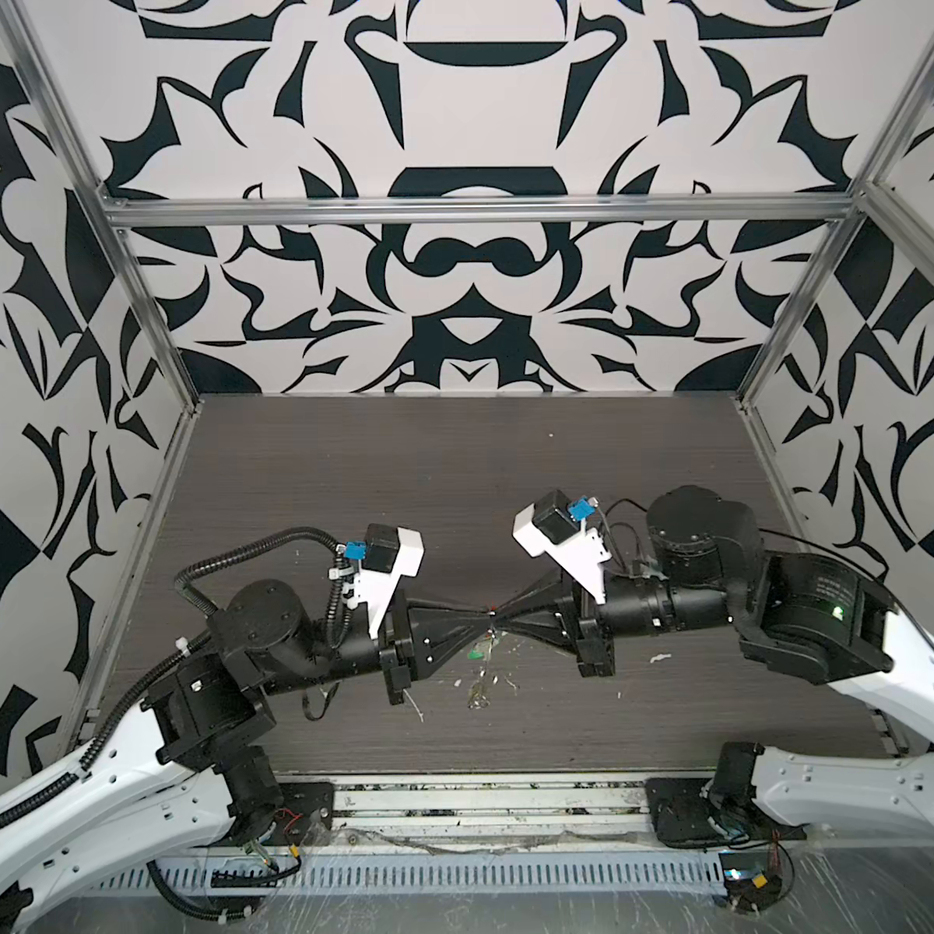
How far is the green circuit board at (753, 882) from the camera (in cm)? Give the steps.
Actual span ≈ 7.6 cm
Opposite edges: (722, 885), (784, 878)
Span in the image = √((784 - 722)² + (885 - 878)²) = 62 px
Focal length ≈ 590 px
Distance = focal length · actual span / span in the image = 590 · 7.6 / 62 = 72.3 cm
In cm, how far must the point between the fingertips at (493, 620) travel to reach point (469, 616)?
2.4
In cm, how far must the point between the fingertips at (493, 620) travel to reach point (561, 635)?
6.3
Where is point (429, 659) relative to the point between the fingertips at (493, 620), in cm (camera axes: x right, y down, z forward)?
-5.8, 3.0, -1.5
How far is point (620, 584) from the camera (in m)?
0.479
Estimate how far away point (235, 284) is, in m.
1.080
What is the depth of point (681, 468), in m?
1.128
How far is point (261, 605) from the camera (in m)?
0.455
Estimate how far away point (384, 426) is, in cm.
126.7
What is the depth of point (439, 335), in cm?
117.0
